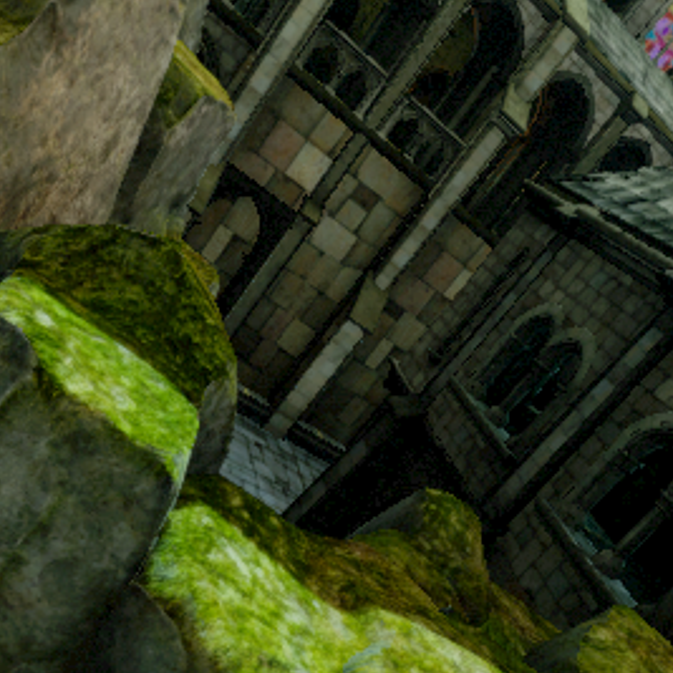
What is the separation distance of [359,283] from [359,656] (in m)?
21.7

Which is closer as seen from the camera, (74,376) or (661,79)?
(74,376)

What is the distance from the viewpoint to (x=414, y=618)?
3852 mm

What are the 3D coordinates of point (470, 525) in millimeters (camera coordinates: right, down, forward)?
(1274, 1830, 7448)

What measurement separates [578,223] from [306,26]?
10.9 meters

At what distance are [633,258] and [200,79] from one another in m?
7.58

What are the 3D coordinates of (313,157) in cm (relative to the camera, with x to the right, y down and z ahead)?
(-60, -465, 2343)

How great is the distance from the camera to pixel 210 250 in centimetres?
2381

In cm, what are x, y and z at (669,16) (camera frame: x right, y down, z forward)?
(1642, -1517, 4300)

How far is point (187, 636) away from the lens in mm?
2759

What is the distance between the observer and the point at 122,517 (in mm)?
2851

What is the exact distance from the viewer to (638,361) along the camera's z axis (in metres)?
10.7

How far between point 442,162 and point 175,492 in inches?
875

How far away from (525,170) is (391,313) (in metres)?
6.85

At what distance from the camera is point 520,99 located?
2369 centimetres

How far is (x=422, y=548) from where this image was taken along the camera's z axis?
6890 mm

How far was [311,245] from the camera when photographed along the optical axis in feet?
79.9

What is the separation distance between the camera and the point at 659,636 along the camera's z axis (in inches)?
294

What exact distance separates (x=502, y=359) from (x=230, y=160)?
12.0 meters
